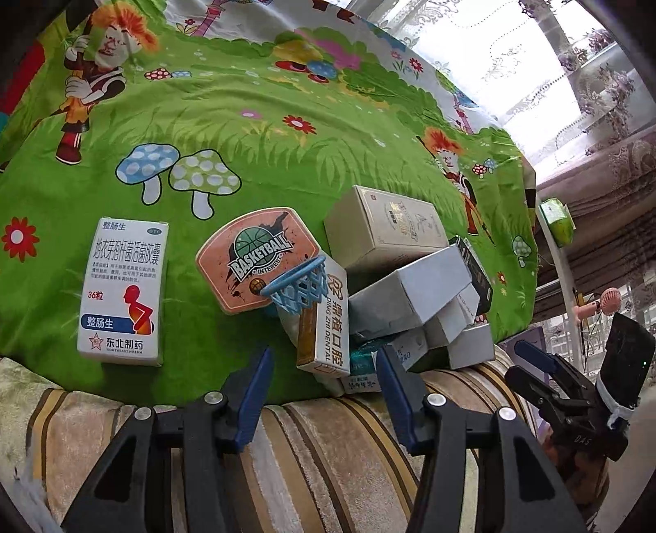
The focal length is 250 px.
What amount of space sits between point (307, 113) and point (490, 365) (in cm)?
35.7

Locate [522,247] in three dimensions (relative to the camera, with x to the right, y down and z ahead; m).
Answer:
(0.435, -0.079, 0.424)

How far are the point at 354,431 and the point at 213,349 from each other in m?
0.092

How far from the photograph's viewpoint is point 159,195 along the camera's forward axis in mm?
143

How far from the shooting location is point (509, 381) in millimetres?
146

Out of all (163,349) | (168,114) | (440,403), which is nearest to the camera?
(440,403)

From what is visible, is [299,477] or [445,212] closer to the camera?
[299,477]

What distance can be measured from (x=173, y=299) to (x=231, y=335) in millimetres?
42

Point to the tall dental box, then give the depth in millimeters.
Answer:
(330, 324), 146 millimeters

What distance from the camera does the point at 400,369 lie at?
0.305 feet

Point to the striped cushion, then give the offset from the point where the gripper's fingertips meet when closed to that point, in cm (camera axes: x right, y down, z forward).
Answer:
[328,451], offset (0.3, 4.5, -2.9)

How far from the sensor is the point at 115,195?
0.399 feet

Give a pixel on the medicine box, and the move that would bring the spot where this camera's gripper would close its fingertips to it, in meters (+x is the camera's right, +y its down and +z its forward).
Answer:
[125,287], offset (-0.087, -0.033, -0.044)

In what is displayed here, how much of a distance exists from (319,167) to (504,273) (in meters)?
0.388

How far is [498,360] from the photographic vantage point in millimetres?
221

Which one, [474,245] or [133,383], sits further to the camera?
[474,245]

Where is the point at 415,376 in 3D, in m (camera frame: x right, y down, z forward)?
(0.036, 0.036, 0.089)

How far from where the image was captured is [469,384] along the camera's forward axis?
177 millimetres

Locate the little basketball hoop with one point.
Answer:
[263, 263]

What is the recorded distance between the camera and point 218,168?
0.176 metres

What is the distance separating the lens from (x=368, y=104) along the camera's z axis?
357mm
